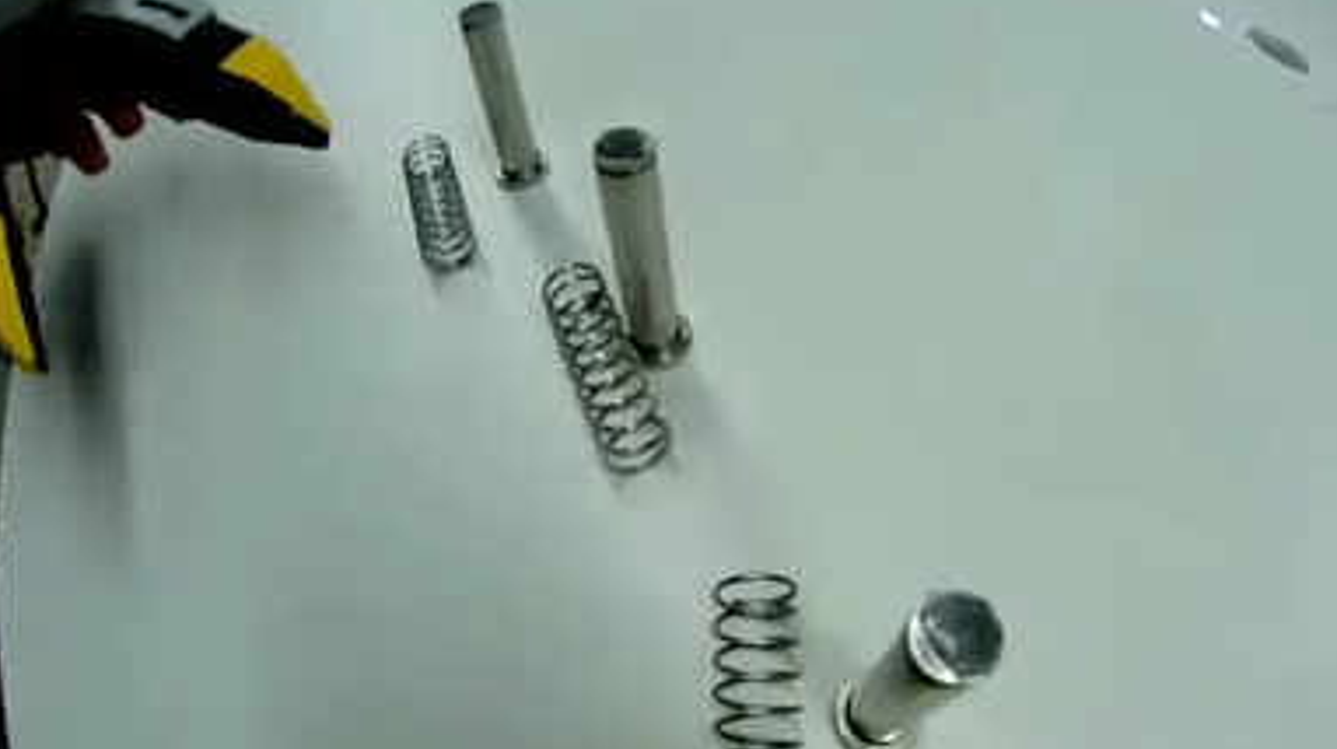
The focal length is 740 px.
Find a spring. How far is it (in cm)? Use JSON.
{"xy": [754, 684], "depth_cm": 13.2}
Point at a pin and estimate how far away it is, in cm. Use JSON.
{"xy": [908, 677], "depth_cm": 8.3}
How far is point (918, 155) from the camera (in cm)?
20.8
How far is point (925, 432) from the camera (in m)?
0.158
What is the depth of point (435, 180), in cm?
19.1
